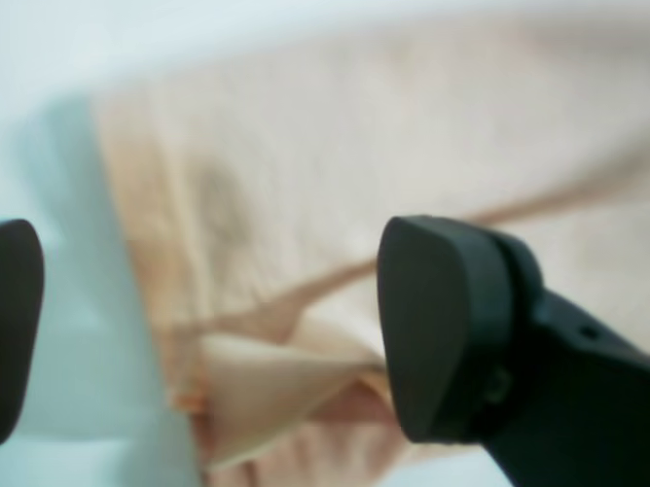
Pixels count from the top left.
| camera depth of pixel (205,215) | 17.0 cm. |
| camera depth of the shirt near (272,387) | 16.9 cm. |
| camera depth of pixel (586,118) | 19.4 cm. |
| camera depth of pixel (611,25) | 19.5 cm. |
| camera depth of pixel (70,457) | 16.7 cm. |
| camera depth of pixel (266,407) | 16.8 cm. |
